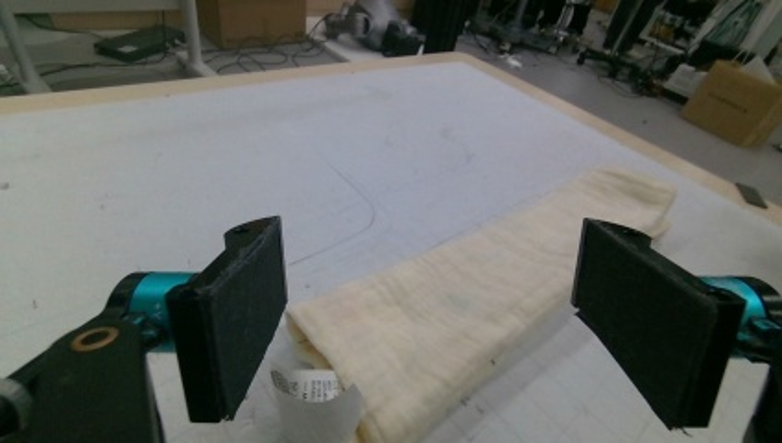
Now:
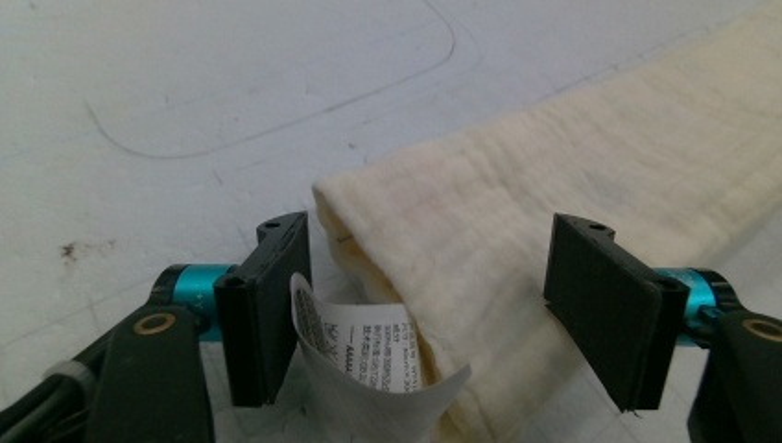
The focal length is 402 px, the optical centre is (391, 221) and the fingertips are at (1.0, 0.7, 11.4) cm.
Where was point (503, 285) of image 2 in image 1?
[394, 360]
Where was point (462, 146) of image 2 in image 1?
[372, 283]
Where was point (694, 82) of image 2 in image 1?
[516, 235]
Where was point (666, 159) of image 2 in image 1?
[493, 283]
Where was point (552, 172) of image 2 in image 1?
[426, 295]
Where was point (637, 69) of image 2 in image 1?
[483, 229]
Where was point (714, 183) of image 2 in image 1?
[517, 295]
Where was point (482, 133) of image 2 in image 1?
[384, 275]
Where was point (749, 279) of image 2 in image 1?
[556, 354]
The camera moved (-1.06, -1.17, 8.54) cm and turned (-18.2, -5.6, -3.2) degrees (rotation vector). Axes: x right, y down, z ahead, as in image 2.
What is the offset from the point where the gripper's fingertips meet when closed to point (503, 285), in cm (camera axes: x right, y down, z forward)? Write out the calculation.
Same point in image 1: (394, 360)
Lens distortion: small
With the camera's turn undone = (394, 360) rotated by (18.2, 5.6, 3.2) degrees = (429, 228)
Parallax in x = 429 - 503 = -74 px
Pixels from centre = 429 - 391 = 38 px
Depth = (focal length × move right - pixels from centre × move ahead) / parallax = (402 × (-1.06) - 38 × 8.54) / (-74) = (-426.12 - 324.52) / (-74) = -750.64 / (-74) = 10.1 cm
Right of the camera = (x - centre x) × depth / focal length = (503 - 391) × 10.1 / 402 = 2.8 cm
Down from the camera = (y - centre y) × depth / focal length = (285 - 221) × 10.1 / 402 = 1.6 cm
Offset = (right, down, depth) - fingertips = (2.8, 1.6, 10.1) - (1.0, 0.7, 11.4) = (1.8, 0.9, -1.3) cm
Is that point where the fingertips would close? yes
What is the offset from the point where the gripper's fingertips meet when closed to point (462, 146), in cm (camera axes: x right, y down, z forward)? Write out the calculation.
Same point in image 1: (372, 283)
Lens distortion: small
With the camera's turn undone = (372, 283) rotated by (18.2, 5.6, 3.2) degrees = (412, 154)
Parallax in x = 412 - 462 = -50 px
Pixels from centre = 412 - 391 = 21 px
Depth = (focal length × move right - pixels from centre × move ahead) / parallax = (402 × (-1.06) - 21 × 8.54) / (-50) = (-426.12 - 179.34) / (-50) = -605.46 / (-50) = 12.1 cm
Right of the camera = (x - centre x) × depth / focal length = (462 - 391) × 12.1 / 402 = 2.1 cm
Down from the camera = (y - centre y) × depth / focal length = (146 - 221) × 12.1 / 402 = -2.3 cm
Offset = (right, down, depth) - fingertips = (2.1, -2.3, 12.1) - (1.0, 0.7, 11.4) = (1.1, -3.0, 0.7) cm
Is that point where the fingertips would close? no
